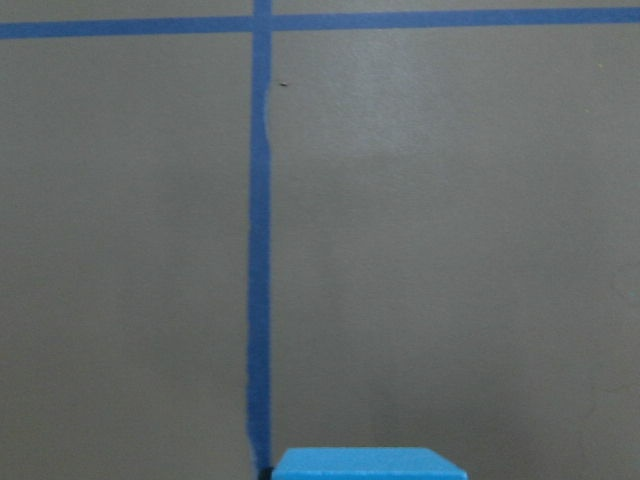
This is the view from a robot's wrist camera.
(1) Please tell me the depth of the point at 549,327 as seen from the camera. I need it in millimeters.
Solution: 222 mm.
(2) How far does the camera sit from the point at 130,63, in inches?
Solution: 10.3 in.
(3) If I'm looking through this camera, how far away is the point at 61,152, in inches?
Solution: 9.9 in.
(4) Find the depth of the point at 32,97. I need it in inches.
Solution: 10.2 in.
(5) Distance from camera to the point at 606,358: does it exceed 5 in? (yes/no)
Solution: Yes.
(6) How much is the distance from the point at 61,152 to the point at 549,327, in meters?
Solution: 0.269 m.
